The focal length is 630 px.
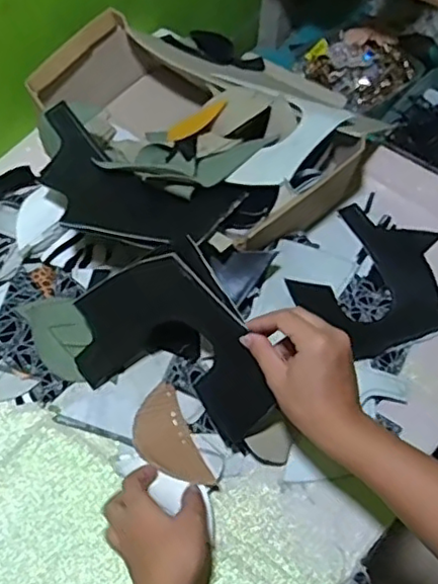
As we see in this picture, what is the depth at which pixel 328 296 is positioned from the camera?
69.0 centimetres

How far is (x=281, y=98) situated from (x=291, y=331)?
0.33m

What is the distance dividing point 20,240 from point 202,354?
9.18 inches

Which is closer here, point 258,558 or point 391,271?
point 258,558

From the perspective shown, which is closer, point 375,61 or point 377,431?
point 377,431

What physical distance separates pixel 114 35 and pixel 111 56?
0.03m

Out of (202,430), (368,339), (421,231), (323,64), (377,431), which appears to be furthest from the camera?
(323,64)

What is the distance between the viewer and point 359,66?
1003mm

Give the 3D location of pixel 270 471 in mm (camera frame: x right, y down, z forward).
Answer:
(50, 173, 607)

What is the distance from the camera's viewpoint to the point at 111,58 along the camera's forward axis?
32.26 inches

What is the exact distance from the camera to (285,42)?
113.0cm

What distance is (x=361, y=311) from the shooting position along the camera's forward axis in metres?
0.70

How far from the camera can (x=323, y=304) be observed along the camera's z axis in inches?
26.98

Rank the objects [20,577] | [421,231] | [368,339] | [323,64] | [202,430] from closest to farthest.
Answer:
[20,577]
[202,430]
[368,339]
[421,231]
[323,64]

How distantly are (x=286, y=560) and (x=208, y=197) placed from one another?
360 millimetres

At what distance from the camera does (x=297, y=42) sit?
1.13 metres

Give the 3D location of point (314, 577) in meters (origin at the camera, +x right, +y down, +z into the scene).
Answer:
(0.085, 0.256, 0.562)

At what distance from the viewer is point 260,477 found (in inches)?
23.77

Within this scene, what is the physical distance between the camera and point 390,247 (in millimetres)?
734

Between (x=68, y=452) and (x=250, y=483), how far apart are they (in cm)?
18.0

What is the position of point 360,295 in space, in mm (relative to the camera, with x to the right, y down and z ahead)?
(155, 4, 705)

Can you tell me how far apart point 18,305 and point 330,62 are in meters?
0.63

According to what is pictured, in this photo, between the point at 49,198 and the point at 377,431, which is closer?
the point at 377,431
